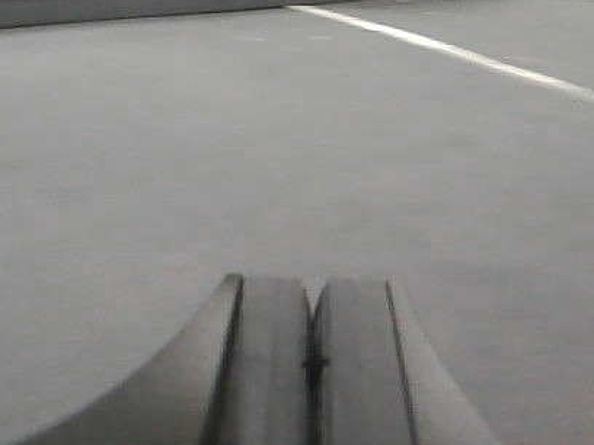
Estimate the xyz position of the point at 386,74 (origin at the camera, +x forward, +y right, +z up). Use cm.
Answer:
(84.1, 10.6, 17.5)

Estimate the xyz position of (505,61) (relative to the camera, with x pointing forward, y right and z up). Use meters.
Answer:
(0.904, 0.265, 0.205)

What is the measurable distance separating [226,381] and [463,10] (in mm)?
1246

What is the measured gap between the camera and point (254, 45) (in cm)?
96.7

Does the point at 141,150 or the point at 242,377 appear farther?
the point at 141,150

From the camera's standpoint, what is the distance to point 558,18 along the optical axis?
3.931 feet

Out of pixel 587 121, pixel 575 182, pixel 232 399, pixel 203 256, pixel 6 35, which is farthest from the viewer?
pixel 6 35

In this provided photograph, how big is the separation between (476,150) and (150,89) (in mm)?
354

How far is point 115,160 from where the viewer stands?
58.4 cm

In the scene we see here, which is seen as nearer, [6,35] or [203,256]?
[203,256]

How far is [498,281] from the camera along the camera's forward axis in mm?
428

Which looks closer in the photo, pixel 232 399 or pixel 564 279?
pixel 232 399

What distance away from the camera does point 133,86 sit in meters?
0.777

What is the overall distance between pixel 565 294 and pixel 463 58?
1.855 ft

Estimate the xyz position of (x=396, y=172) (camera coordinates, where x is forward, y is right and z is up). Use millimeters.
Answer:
(576, 80, 41)

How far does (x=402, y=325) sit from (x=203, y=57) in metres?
0.830

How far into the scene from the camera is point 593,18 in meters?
1.203

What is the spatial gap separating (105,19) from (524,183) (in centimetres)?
77.6

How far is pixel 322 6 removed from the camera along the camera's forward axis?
4.117ft

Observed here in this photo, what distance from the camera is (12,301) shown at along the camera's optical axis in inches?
15.56

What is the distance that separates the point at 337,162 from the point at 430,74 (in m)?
0.308

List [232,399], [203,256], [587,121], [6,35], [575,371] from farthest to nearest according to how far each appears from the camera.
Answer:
[6,35] > [587,121] > [203,256] > [575,371] > [232,399]

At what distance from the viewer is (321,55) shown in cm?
92.0
